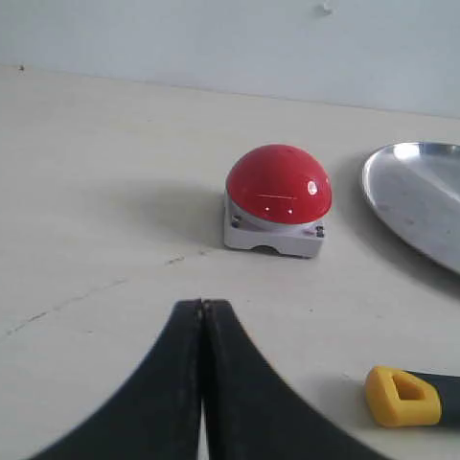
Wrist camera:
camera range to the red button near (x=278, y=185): 38.0 centimetres
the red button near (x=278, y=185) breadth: 8.9 centimetres
